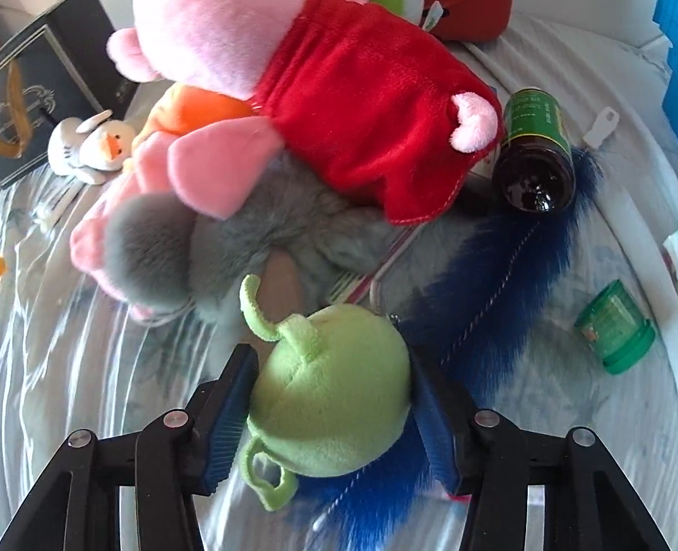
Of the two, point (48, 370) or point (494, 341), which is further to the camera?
point (48, 370)

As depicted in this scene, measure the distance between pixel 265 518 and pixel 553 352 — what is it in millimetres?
188

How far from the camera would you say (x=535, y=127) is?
162 millimetres

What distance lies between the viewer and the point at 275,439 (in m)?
0.094

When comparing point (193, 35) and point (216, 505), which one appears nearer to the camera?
point (193, 35)

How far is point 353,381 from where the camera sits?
94 mm

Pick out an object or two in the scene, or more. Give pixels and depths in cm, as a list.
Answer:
- blue furry strip [495, 272]: 17.8 cm
- red dress [328, 93]: 12.4 cm
- grey furry toy [250, 238]: 14.9 cm
- round green plush [333, 389]: 9.2 cm

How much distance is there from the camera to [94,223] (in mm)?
166

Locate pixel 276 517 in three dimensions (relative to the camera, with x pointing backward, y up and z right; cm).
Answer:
(-15.1, -13.3, -3.3)

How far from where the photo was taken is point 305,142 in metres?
0.143

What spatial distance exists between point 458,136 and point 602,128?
23.2 cm

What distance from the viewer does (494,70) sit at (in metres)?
0.273

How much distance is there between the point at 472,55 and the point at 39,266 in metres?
0.497

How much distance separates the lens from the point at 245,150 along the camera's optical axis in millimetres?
143

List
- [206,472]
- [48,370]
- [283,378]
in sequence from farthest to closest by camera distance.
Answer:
[48,370] > [283,378] > [206,472]

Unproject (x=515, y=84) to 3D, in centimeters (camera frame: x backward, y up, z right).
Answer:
(-26.2, 18.2, 17.2)

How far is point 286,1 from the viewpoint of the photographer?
0.107m

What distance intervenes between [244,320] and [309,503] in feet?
0.339
